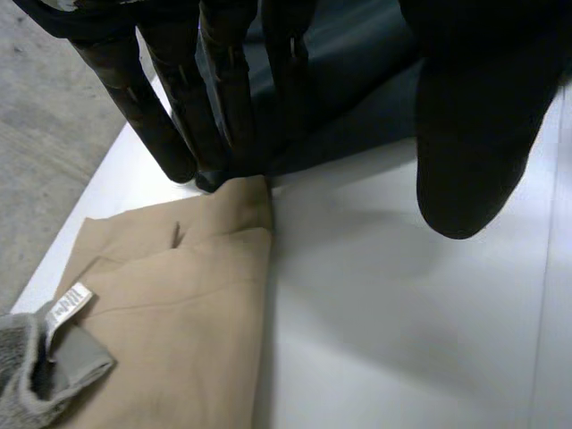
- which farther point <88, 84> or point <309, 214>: Point <88, 84>
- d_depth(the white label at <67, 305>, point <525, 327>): 0.11 m
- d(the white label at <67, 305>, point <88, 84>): 0.42 m
